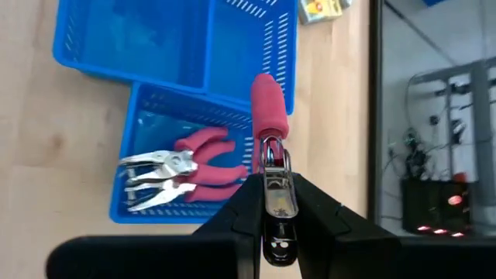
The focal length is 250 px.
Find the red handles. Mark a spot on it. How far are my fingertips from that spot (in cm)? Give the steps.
Where the fingertips would meet: at (272, 183), depth ≈ 10.9 cm
Red handles: at (270, 108), depth ≈ 13.1 cm
Ahead = object depth − fingertip depth = 13.1 − 10.9 = 2.2 cm
Right of the fingertips ≈ 0.1 cm
Down from the fingertips ≈ -3.5 cm
Total distance = √(ahead² + right² + down²) = √(2.2² + 0.1² + (-3.5)²) = 4.1 cm
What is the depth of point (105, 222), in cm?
22.2
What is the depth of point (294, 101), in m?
0.371
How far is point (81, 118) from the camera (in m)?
0.218
